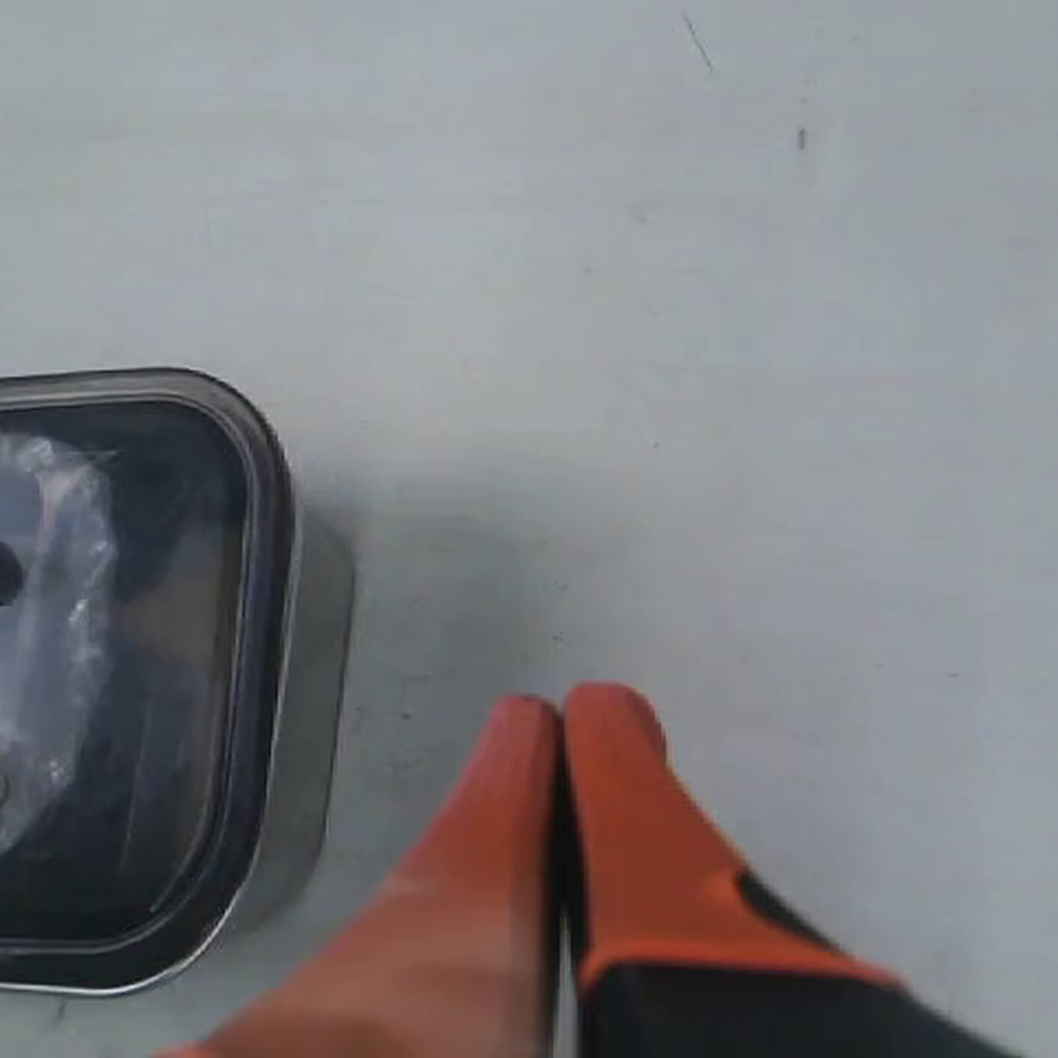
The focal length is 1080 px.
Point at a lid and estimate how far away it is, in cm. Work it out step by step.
Location: (142, 497)
Edge pixels: (73, 378), (73, 988)
Span in pixels = 988 − 378 = 610 px
Real span ≈ 15.4 cm
Distance from the camera = focal length × real span ÷ span in pixels = 1080 × 15.4 ÷ 610 = 27.3 cm
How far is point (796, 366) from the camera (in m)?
0.348
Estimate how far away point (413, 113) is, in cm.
41.6
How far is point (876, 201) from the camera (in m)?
0.364
